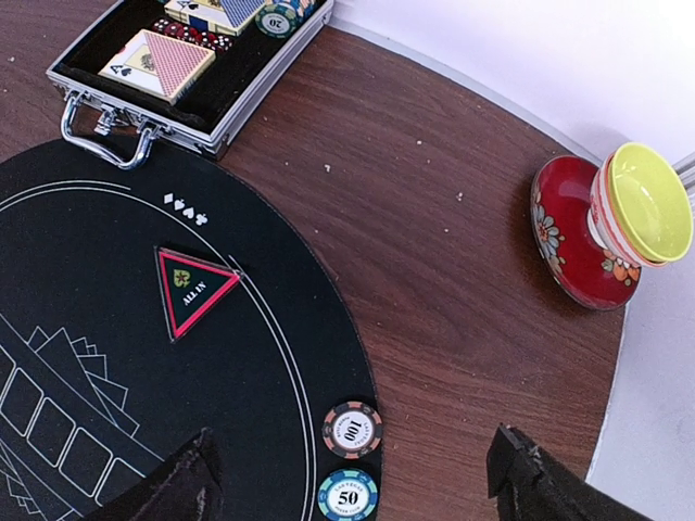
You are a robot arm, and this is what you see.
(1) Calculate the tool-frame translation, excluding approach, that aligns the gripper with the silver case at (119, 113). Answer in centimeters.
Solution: 18.9 centimeters to the left, 9.7 centimeters up
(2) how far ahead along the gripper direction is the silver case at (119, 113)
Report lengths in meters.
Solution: 0.202 meters
